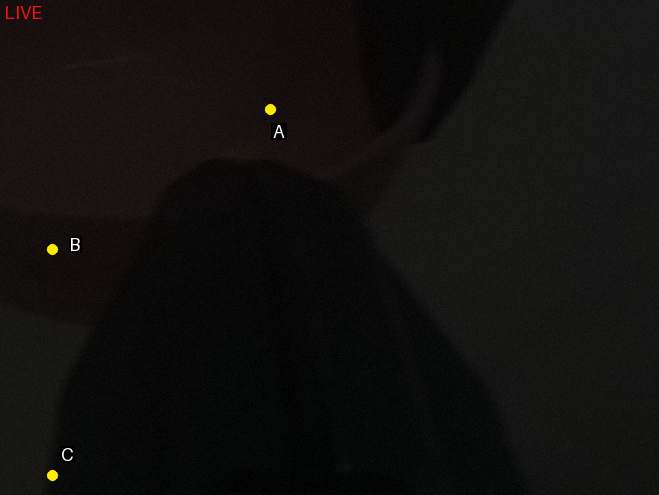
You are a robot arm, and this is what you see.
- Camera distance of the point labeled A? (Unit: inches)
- 8.4 in
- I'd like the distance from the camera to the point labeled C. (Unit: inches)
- 2.5 in
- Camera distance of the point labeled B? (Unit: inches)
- 5.0 in
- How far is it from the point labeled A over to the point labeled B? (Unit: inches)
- 3.7 in
